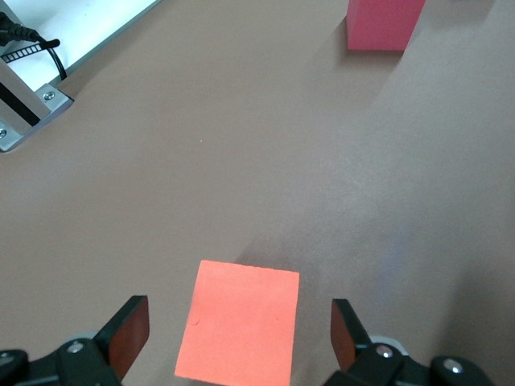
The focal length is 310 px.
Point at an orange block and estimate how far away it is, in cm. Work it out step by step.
Pixel: (240, 327)
Endpoints: (189, 319), (293, 333)
Apparent span = sqrt((293 - 189)**2 + (333 - 319)**2) = 105 px
Real span ~ 5.7 cm
Distance from the camera = focal length * real span / apparent span = 310 * 5.7 / 105 = 16.8 cm
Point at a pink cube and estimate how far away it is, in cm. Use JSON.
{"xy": [380, 24], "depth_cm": 30.6}
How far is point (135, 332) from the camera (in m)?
0.136
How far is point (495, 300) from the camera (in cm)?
22.0
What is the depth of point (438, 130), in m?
0.285
